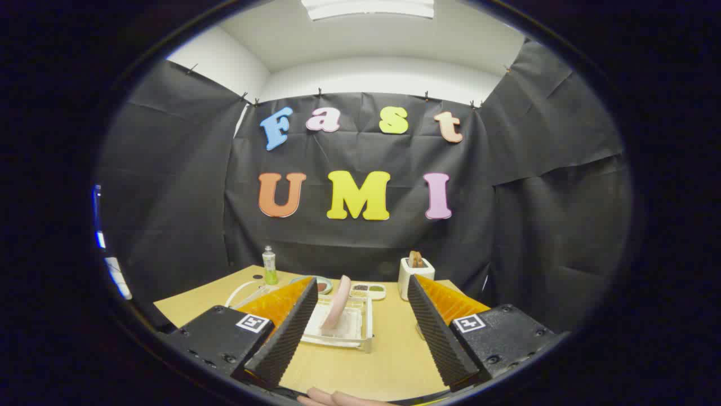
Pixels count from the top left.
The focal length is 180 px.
Which is nearer to the camera, would you say: pixel (466, 285) or pixel (368, 325)? Answer in a sentence.
Answer: It looks like pixel (368, 325) is nearer.
depth of pixel (424, 234)
[cm] Tell me briefly.
Answer: Roughly 97.7 cm.
At what distance from the camera does pixel (445, 150) appear? [cm] Tell me briefly.
Answer: Roughly 102.2 cm.
What is the distance between the camera and pixel (346, 267)? [cm] Tell me briefly.
Answer: About 96.1 cm from the camera.
How far away from the viewer does pixel (261, 127) sit? [cm] Tell me briefly.
Answer: 100.8 cm from the camera.
